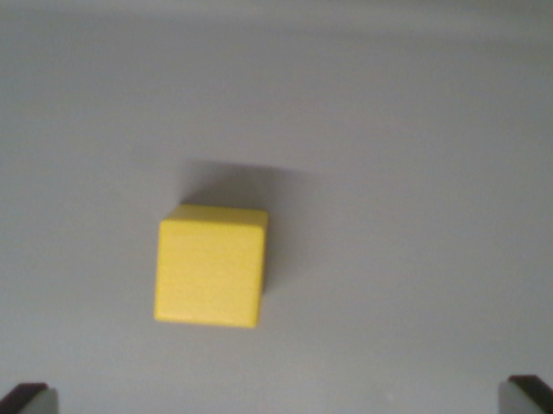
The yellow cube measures 1.7 inches across.
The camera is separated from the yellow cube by 11.0 inches.
